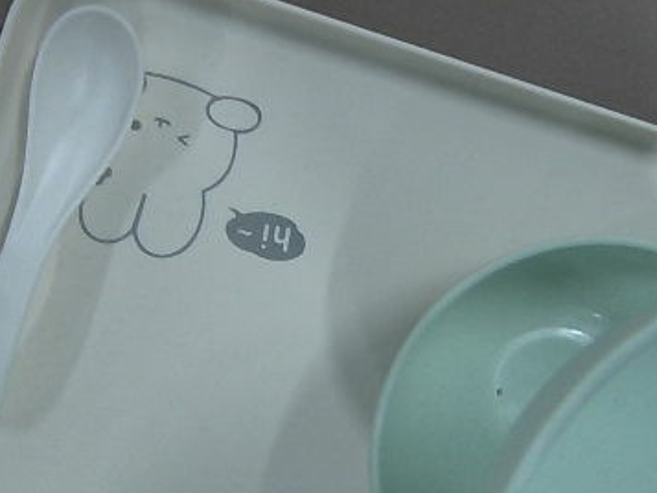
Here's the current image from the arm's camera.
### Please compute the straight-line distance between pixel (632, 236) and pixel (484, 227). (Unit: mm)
54 mm

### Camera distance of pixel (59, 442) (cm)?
31.5 cm

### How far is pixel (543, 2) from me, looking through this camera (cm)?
29.7 cm

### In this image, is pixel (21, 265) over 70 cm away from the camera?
no

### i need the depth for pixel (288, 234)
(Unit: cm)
30.6 cm

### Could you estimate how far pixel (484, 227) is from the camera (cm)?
30.5 cm

